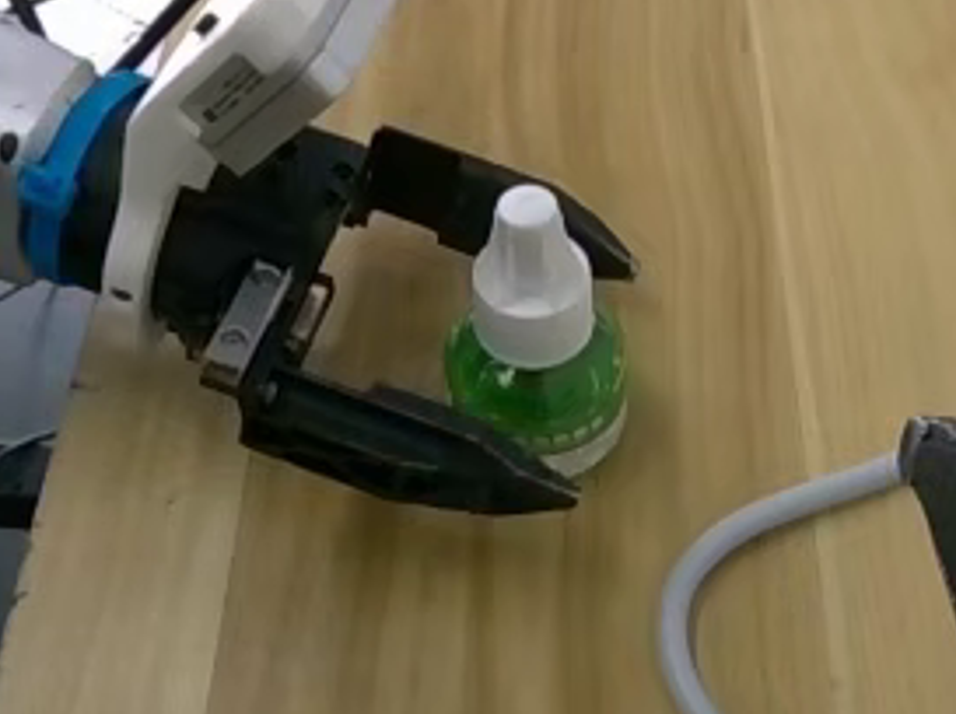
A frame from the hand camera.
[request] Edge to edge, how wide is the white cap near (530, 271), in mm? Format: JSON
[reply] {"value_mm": 27}
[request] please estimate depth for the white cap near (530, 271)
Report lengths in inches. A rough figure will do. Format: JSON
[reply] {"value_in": 12}
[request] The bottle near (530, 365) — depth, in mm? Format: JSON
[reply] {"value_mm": 326}
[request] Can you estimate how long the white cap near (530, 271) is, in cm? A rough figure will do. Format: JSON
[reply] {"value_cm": 4}
